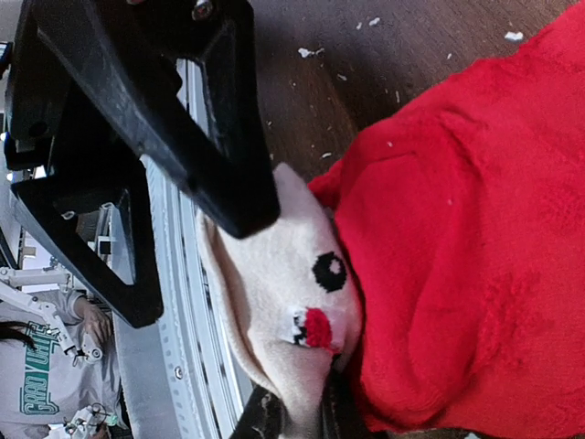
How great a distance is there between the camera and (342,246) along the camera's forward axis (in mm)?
77

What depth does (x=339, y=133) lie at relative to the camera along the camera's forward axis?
10.1cm

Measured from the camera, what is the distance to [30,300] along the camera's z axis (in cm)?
74.6

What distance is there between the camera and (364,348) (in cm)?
7.0

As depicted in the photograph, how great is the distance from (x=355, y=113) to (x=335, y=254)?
49 millimetres

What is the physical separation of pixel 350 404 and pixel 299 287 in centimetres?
3.4

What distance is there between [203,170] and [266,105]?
92 millimetres

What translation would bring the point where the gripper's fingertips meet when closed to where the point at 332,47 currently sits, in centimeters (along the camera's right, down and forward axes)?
(1.2, -11.9, 1.3)

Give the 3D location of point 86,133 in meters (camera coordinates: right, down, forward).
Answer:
(-0.086, -0.034, 0.104)

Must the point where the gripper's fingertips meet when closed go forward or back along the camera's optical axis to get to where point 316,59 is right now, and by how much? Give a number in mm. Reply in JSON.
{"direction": "forward", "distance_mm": 20}

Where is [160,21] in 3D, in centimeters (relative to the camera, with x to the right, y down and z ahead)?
(-3.4, -5.0, 6.3)

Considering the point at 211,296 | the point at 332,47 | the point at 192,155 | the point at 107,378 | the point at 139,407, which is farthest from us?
the point at 107,378

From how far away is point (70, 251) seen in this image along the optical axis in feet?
0.30

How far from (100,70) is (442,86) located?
0.07 meters

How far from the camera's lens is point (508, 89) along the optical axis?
50mm

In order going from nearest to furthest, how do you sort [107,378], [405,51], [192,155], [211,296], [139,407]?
[192,155] < [405,51] < [211,296] < [139,407] < [107,378]

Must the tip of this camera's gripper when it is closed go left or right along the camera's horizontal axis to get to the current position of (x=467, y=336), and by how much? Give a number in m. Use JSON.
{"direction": "right", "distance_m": 0.032}

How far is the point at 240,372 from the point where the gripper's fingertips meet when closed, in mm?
65

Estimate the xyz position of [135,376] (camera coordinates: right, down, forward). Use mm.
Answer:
(-223, 219, 352)

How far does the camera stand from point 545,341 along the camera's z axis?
44 mm

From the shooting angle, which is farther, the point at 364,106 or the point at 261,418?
the point at 364,106

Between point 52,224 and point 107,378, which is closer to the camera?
point 52,224

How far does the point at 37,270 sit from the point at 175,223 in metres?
0.94

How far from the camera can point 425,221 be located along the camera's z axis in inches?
2.42

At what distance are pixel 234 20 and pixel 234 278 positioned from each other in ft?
0.24

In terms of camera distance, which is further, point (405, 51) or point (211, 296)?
point (211, 296)

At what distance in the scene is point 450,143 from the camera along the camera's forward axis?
2.27 inches
